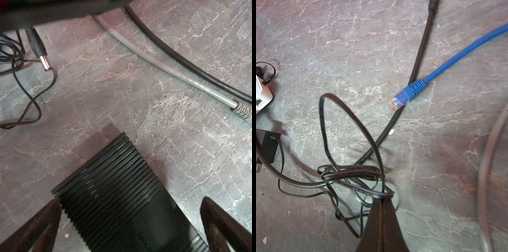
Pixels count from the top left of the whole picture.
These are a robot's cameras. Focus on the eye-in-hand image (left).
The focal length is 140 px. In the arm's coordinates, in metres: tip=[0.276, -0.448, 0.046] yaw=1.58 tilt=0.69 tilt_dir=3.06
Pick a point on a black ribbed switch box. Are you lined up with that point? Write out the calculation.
Black ribbed switch box: at (115, 196)
Where the gripper would land if lowered straight down: (128, 203)
Offset right in the picture ≈ -0.010 m
Offset up in the picture ≈ 0.004 m
Picture right, in the arm's axes = (cos(yaw), sin(yaw)) = (cos(1.58), sin(1.58)) = (-0.009, 1.000)
Picture up, in the arm's axes = (-sin(yaw), cos(yaw)) = (-1.000, -0.009)
Move = offset right × picture right + offset up × picture up = -0.010 × (-0.009, 1.000) + 0.004 × (-1.000, -0.009) = (-0.004, -0.010) m
New position = tip + move = (0.276, -0.448) + (-0.004, -0.010) = (0.272, -0.458) m
Length of the move = √((-0.004)² + (-0.010)²) = 0.011 m
Lined up (within 0.02 m)? 0.011 < 0.02, so yes
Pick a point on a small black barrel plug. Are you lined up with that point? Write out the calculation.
Small black barrel plug: at (41, 56)
Where the gripper would land if lowered straight down: (128, 203)
Offset right in the picture ≈ -0.065 m
Offset up in the picture ≈ 0.098 m
Picture right, in the arm's axes = (cos(yaw), sin(yaw)) = (cos(1.58), sin(1.58)) = (-0.009, 1.000)
Picture up, in the arm's axes = (-sin(yaw), cos(yaw)) = (-1.000, -0.009)
Move = offset right × picture right + offset up × picture up = -0.065 × (-0.009, 1.000) + 0.098 × (-1.000, -0.009) = (-0.097, -0.066) m
New position = tip + move = (0.276, -0.448) + (-0.097, -0.066) = (0.179, -0.514) m
Length of the move = √((-0.097)² + (-0.066)²) = 0.117 m
Lined up (within 0.02 m)? 0.117 ≥ 0.02, so no
